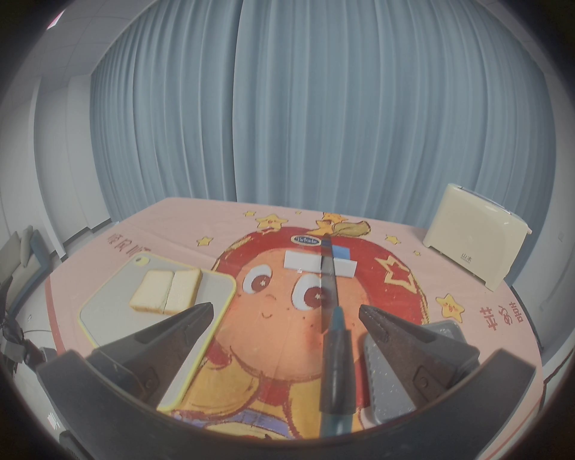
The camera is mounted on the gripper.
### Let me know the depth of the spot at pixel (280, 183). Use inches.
It's roughly 38.1 inches from the lens.

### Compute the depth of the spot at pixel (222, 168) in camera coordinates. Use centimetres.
That's 94.2 centimetres.

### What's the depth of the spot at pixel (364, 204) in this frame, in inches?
34.2 inches, roughly.

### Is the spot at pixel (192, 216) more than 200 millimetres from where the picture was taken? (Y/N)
Y

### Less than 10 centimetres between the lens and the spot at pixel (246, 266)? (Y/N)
N

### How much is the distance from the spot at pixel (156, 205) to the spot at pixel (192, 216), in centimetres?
Approximately 26.7 centimetres.

